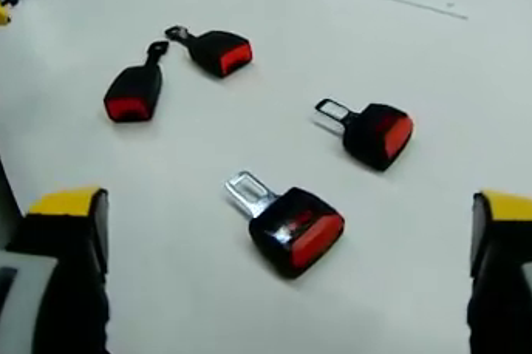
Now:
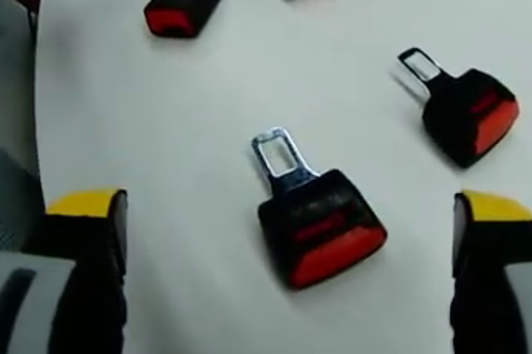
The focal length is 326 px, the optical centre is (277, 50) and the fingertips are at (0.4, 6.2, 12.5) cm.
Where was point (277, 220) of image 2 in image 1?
[263, 230]
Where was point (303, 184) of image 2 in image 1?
[274, 202]
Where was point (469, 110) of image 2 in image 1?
[375, 131]
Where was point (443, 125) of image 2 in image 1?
[359, 147]
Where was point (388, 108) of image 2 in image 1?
[315, 143]
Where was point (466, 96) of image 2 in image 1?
[371, 123]
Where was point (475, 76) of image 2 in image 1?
[374, 108]
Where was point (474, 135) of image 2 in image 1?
[383, 147]
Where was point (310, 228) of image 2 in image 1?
[291, 225]
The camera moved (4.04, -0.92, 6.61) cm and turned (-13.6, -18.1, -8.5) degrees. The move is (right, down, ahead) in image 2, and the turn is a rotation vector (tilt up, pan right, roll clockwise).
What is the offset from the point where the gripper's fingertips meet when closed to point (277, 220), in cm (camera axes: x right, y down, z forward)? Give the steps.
Same point in image 1: (263, 230)
Lens distortion: too large to triangulate
Depth by eye: about 13.1 cm
Right of the camera: about 0.0 cm
Down from the camera: about 7.5 cm
From the fingertips = (right, down, depth) - fingertips = (0.0, 7.5, 13.1) - (0.4, 6.2, 12.5) = (-0.4, 1.3, 0.6) cm
Is that point where the fingertips would close? maybe
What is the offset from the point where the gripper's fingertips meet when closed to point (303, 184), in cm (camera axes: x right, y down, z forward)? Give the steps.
Same point in image 1: (274, 202)
Lens distortion: too large to triangulate
Depth by eye: about 14.3 cm
Right of the camera: about 1.2 cm
Down from the camera: about 6.2 cm
From the fingertips = (right, down, depth) - fingertips = (1.2, 6.2, 14.3) - (0.4, 6.2, 12.5) = (0.8, 0.0, 1.8) cm
Is that point where the fingertips would close? no
